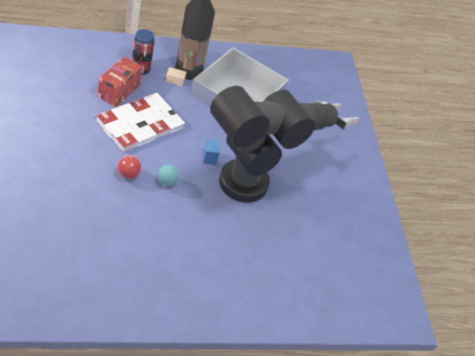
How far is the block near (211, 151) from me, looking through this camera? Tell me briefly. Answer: Close to 7.5 feet.
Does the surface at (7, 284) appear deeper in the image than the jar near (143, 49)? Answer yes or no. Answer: No.
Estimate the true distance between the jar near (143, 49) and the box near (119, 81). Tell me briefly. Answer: About 0.5 feet, straight-line.
